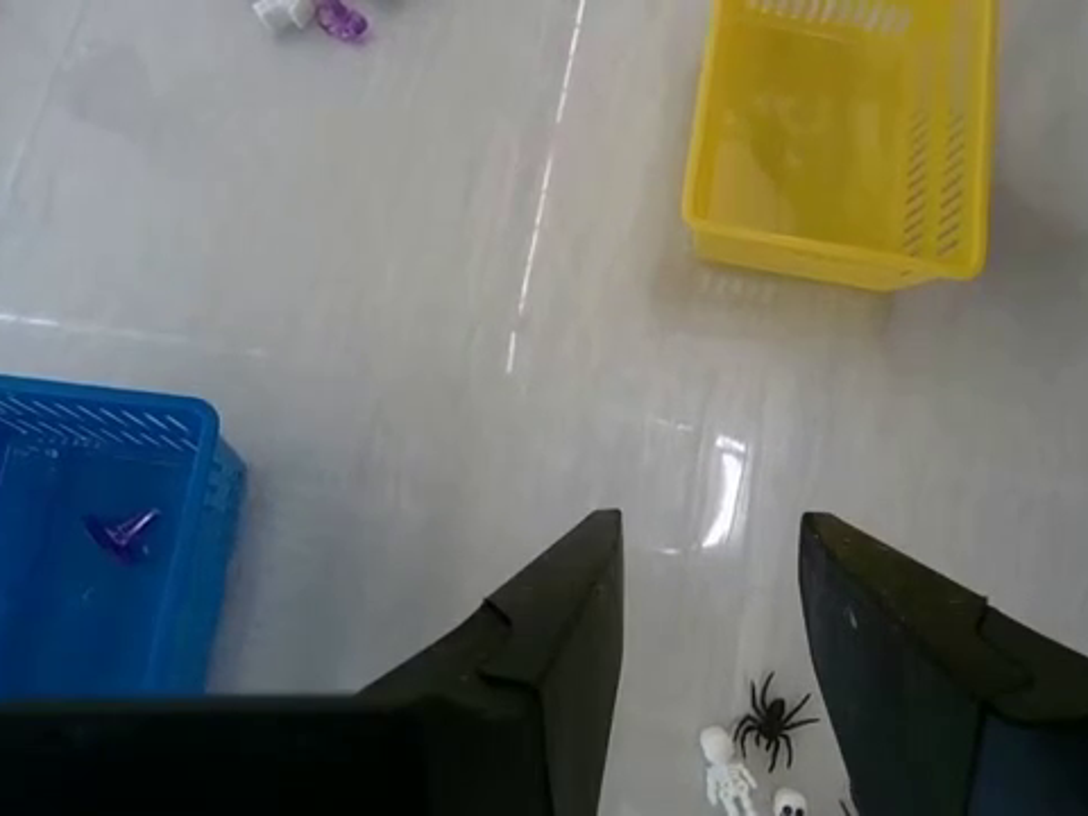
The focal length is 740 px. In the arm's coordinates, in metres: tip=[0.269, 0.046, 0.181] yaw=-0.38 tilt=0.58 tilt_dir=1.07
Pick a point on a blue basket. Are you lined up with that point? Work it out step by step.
Blue basket: pixel (55, 619)
Going straight down, the gripper lands at: (637, 571)
Error right in the image ≈ -0.213 m
Error up in the image ≈ -0.018 m
Image right, in the arm's axes = (cos(yaw), sin(yaw)) = (cos(-0.38), sin(-0.38)) = (0.929, -0.371)
Image up, in the arm's axes = (-sin(yaw), cos(yaw)) = (0.371, 0.929)
Move = error right · image right + error up · image up = -0.213 · (0.929, -0.371) + (-0.018) · (0.371, 0.929) = (-0.205, 0.062) m
Goal = tip + move = (0.269, 0.046) + (-0.205, 0.062) = (0.064, 0.108) m
Length of the move = √((-0.205)² + 0.062²) = 0.214 m
Lined up (within 0.02 m)? 0.214 ≥ 0.02, so no
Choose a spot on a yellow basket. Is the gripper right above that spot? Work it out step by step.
Yellow basket: pixel (835, 196)
Going straight down, the gripper lands at: (637, 571)
Error right in the image ≈ 0.087 m
Error up in the image ≈ 0.165 m
Image right, in the arm's axes = (cos(yaw), sin(yaw)) = (cos(-0.38), sin(-0.38)) = (0.929, -0.371)
Image up, in the arm's axes = (-sin(yaw), cos(yaw)) = (0.371, 0.929)
Move = error right · image right + error up · image up = 0.087 · (0.929, -0.371) + 0.165 · (0.371, 0.929) = (0.142, 0.121) m
Goal = tip + move = (0.269, 0.046) + (0.142, 0.121) = (0.411, 0.167) m
Length of the move = √(0.142² + 0.121²) = 0.187 m
Lined up (within 0.02 m)? 0.187 ≥ 0.02, so no
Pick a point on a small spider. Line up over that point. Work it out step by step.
Small spider: pixel (765, 724)
Going straight down, the gripper lands at: (637, 571)
Error right in the image ≈ 0.050 m
Error up in the image ≈ -0.058 m
Image right, in the arm's axes = (cos(yaw), sin(yaw)) = (cos(-0.38), sin(-0.38)) = (0.929, -0.371)
Image up, in the arm's axes = (-sin(yaw), cos(yaw)) = (0.371, 0.929)
Move = error right · image right + error up · image up = 0.050 · (0.929, -0.371) + (-0.058) · (0.371, 0.929) = (0.025, -0.072) m
Goal = tip + move = (0.269, 0.046) + (0.025, -0.072) = (0.294, -0.026) m
Length of the move = √(0.025² + (-0.072)²) = 0.076 m
Lined up already (within 0.02 m)? 0.076 ≥ 0.02, so no
